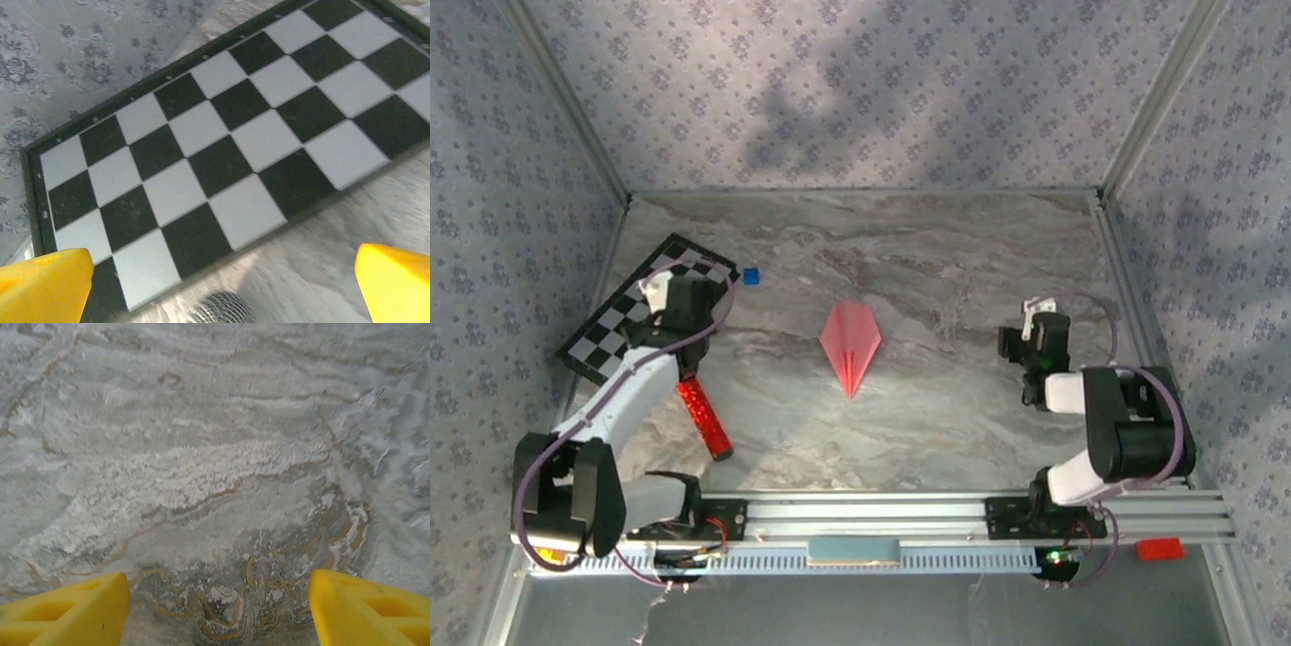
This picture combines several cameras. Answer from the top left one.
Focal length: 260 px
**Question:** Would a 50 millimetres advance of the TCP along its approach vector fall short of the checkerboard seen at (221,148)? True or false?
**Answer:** true

